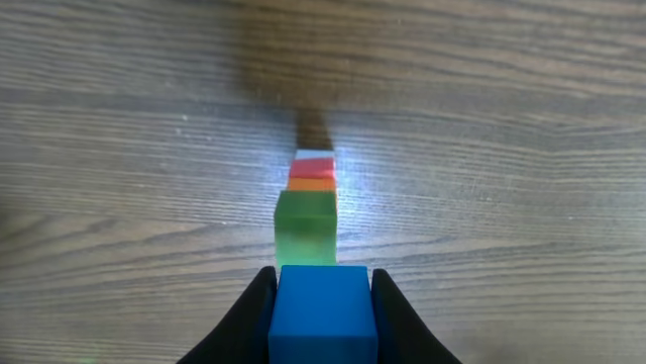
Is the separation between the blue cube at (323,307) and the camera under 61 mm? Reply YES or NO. NO.
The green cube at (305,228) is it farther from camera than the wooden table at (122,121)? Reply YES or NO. NO.
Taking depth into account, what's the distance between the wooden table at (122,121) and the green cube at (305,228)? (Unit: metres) Estimated: 0.167 m.
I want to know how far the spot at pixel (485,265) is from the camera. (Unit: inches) 10.3 in, roughly.
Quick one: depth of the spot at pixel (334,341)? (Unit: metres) The camera is 0.077 m from the spot at pixel (334,341).
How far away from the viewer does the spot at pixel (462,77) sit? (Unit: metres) Close to 0.214 m.
